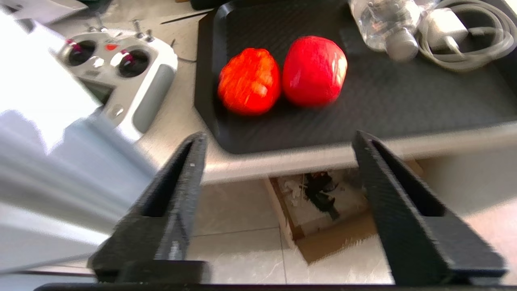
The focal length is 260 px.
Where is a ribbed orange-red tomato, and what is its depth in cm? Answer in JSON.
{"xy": [249, 80], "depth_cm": 32.8}
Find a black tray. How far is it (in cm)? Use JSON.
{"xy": [404, 104], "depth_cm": 34.8}
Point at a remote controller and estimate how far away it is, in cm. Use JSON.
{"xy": [117, 72], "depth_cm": 37.9}
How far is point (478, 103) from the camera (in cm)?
33.3
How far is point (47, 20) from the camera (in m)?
0.466
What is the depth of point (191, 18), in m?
0.504
